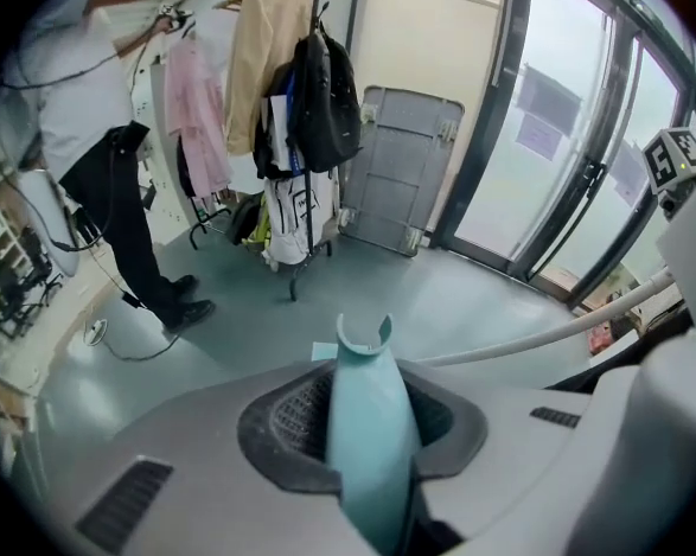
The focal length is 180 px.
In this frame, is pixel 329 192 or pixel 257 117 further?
pixel 329 192

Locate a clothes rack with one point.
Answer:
[294,91]

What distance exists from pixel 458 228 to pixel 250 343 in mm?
1703

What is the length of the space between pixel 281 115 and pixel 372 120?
847 mm

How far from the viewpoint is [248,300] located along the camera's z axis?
1000 millimetres

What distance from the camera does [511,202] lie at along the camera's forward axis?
3.305ft

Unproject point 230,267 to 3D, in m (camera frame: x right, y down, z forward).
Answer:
(-0.832, -0.071, 1.158)

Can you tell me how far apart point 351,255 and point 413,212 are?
22.19 inches

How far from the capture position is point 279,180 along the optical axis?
0.700m

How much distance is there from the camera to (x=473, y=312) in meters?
1.064

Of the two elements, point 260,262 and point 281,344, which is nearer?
point 281,344

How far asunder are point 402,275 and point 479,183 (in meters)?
0.914

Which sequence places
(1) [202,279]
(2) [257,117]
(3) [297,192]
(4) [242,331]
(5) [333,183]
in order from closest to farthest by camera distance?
(2) [257,117]
(3) [297,192]
(4) [242,331]
(1) [202,279]
(5) [333,183]

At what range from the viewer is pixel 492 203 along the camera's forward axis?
1088 mm

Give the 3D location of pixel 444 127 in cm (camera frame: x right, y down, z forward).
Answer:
(60.3, -96.9, 84.7)

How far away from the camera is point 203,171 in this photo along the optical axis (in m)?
0.857

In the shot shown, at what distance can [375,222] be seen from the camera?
4.514 ft

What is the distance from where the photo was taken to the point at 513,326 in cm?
98.5

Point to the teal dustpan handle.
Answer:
[362,364]
